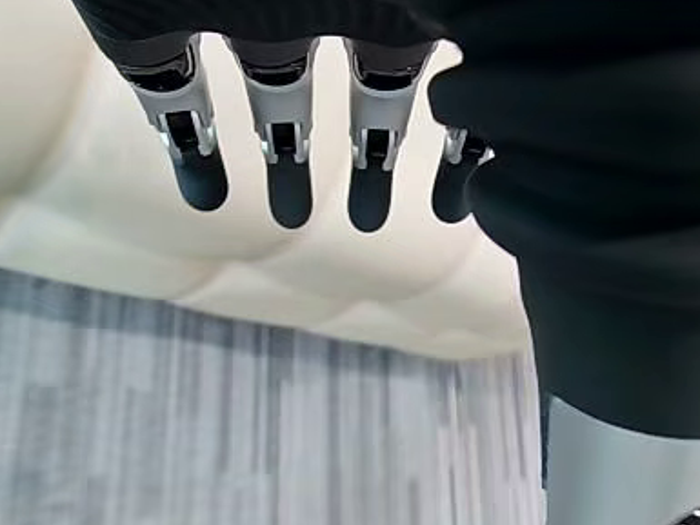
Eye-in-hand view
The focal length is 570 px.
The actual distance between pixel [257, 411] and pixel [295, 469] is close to 10.6 cm.
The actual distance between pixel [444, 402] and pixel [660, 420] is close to 102.1 cm.
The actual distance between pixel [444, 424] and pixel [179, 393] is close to 54.3 cm.
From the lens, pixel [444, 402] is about 103.9 cm away.
